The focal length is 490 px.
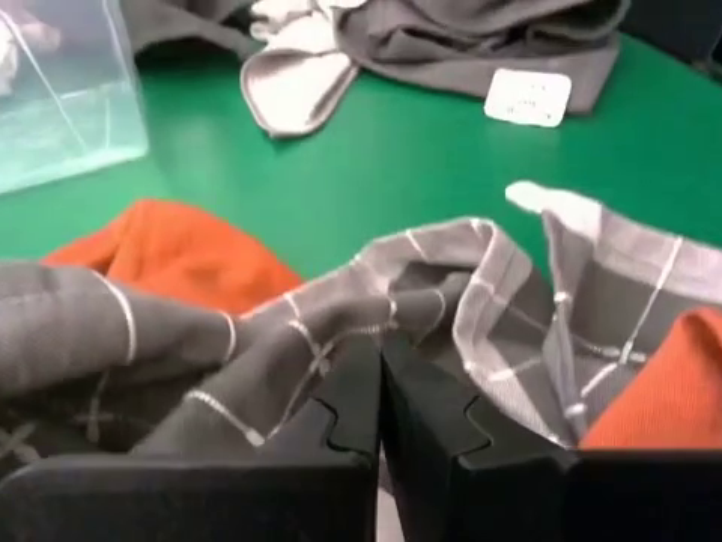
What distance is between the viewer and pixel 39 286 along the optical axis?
110mm

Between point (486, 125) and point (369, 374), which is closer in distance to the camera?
point (369, 374)

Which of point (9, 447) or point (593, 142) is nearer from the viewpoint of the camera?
point (9, 447)

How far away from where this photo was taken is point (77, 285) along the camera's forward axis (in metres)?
0.117

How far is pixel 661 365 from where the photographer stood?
12.9 cm

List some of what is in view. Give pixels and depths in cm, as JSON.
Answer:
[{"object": "grey checked towel", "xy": [283, 353], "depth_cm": 13.8}]

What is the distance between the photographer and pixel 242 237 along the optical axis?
232 millimetres

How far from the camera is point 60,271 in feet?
0.384

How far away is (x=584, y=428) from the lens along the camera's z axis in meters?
0.132

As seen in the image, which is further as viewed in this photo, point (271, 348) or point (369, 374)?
point (271, 348)

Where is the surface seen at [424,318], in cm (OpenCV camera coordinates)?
(2.2, 1.7, 17.3)

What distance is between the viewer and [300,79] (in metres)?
0.383

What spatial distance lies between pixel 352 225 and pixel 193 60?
0.296 metres

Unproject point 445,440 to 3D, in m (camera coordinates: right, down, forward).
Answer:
(0.011, 0.021, 0.062)

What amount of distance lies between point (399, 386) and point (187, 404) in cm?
7.0

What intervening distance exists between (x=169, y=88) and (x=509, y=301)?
0.364 meters

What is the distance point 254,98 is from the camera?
375 mm

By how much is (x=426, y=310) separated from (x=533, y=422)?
5.0 centimetres
